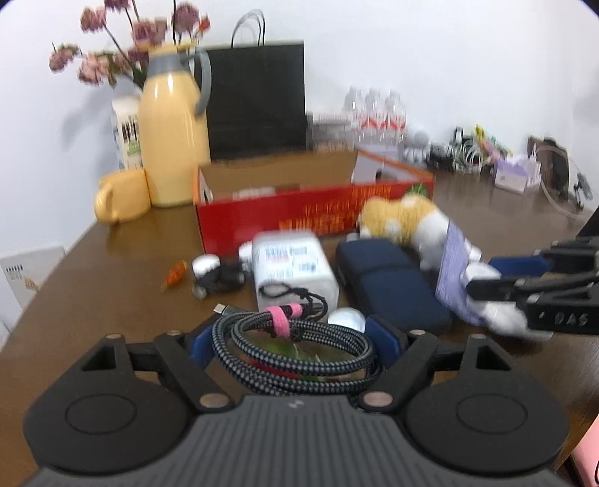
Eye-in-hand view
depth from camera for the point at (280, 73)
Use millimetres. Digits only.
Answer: 546
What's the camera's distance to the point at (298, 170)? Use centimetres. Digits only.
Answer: 53.2
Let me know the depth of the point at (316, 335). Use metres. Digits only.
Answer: 0.144
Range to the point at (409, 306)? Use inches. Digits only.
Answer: 7.9
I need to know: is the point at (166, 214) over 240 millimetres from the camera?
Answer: Yes
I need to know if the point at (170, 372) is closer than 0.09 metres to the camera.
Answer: Yes
